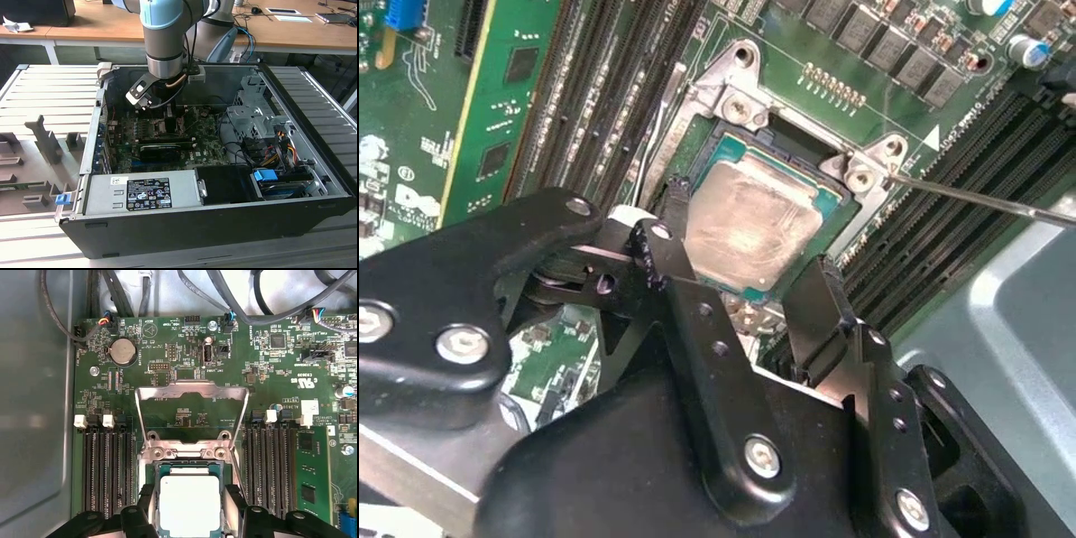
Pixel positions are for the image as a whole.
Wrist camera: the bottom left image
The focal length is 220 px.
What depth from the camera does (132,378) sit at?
6.88 inches

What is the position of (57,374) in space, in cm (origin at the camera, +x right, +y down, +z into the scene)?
(-8.6, -2.3, 15.8)

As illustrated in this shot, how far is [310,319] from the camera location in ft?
0.545

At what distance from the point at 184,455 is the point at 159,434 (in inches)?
0.99

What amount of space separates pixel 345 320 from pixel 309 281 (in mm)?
48

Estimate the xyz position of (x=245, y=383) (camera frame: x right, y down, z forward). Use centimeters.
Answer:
(5.3, -1.8, 17.3)

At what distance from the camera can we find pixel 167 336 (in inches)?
6.97

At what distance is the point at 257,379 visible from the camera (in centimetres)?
17.3

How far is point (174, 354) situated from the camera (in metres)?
0.176

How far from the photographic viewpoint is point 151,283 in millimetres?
197

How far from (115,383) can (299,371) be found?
144 millimetres

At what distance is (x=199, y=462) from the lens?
15.8 cm

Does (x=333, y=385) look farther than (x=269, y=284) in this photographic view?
No

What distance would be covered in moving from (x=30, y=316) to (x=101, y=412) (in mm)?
78

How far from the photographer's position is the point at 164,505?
156 millimetres

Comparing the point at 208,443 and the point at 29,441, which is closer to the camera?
the point at 29,441

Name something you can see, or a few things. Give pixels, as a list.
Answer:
- cpu cover (192, 389)

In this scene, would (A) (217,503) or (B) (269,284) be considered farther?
(B) (269,284)
